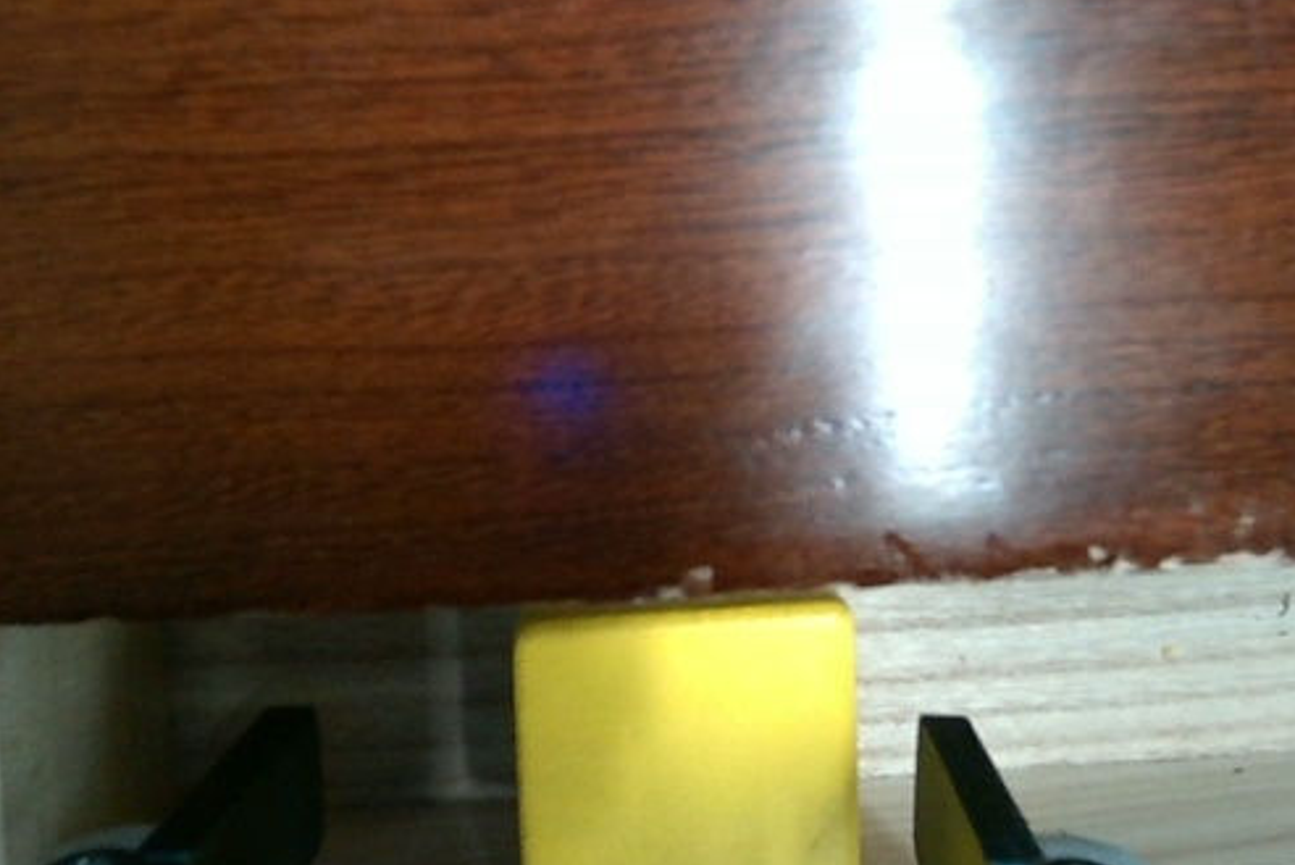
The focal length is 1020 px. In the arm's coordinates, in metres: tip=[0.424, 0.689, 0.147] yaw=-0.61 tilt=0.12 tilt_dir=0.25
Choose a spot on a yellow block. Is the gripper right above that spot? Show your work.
Yellow block: at (689, 766)
Where the gripper would land: (628, 739)
Error right in the picture ≈ 0.009 m
Error up in the picture ≈ 0.001 m
Picture right, in the arm's axes = (cos(yaw), sin(yaw)) = (cos(-0.61), sin(-0.61)) = (0.820, -0.573)
Picture up, in the arm's axes = (-sin(yaw), cos(yaw)) = (0.573, 0.820)
Move = error right · picture right + error up · picture up = 0.009 · (0.820, -0.573) + 0.001 · (0.573, 0.820) = (0.008, -0.004) m
Goal = tip + move = (0.424, 0.689) + (0.008, -0.004) = (0.432, 0.685) m
Length of the move = √(0.008² + (-0.004)²) = 0.009 m
Lined up (within 0.02 m)? 0.009 < 0.02, so yes
